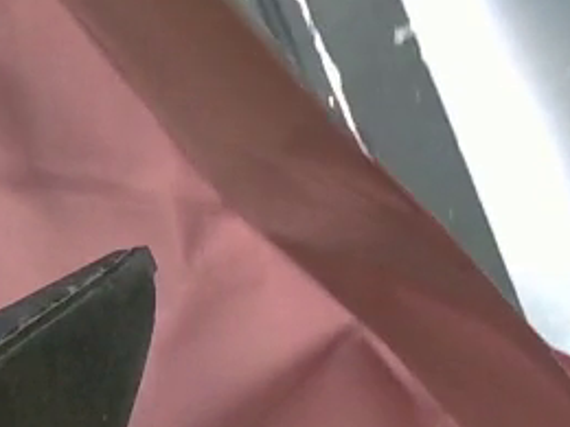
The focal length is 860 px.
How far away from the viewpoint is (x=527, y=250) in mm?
449

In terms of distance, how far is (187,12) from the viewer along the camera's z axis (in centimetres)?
43.9

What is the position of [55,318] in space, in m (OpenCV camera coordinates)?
(-0.029, 0.013, 0.119)

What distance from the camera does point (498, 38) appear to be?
0.45 meters

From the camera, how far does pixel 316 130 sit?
0.44 metres

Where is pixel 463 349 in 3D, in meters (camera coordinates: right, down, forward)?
(0.093, 0.070, 0.441)

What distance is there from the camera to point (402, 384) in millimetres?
449

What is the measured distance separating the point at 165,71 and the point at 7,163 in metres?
0.09

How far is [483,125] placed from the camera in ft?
1.47

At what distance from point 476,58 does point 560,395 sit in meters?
0.18

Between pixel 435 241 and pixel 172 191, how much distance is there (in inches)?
5.30

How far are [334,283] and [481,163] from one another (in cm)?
10.0

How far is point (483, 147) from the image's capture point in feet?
1.47

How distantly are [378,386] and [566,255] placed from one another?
12.2 cm

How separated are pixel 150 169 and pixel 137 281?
29.9cm

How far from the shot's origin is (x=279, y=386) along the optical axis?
0.45 metres

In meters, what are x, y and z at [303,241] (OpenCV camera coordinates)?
(0.011, 0.014, 0.443)

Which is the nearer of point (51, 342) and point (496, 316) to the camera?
point (51, 342)

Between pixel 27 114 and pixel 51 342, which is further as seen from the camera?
pixel 27 114

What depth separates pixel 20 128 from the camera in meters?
0.44
